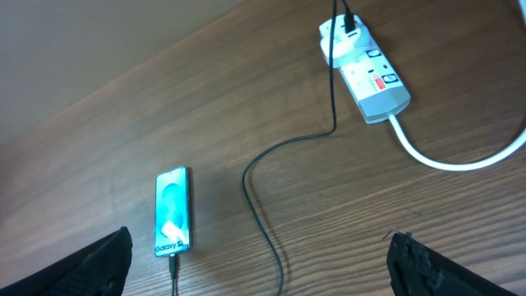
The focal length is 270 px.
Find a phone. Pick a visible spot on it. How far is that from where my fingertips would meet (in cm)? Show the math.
Where the fingertips would meet: pixel (259, 245), depth ≈ 9.5 cm
Phone: pixel (173, 188), depth ≈ 46.8 cm
Ahead = object depth − fingertip depth = 46.8 − 9.5 = 37.3 cm
Right of the fingertips ≈ -15.3 cm
Down from the fingertips ≈ 3.8 cm
Straight-line distance = √(ahead² + right² + down²) = √(37.3² + (-15.3)² + 3.8²) = 40.5 cm
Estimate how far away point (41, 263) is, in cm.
52.9
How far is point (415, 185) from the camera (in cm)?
33.3
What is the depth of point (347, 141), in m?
0.39
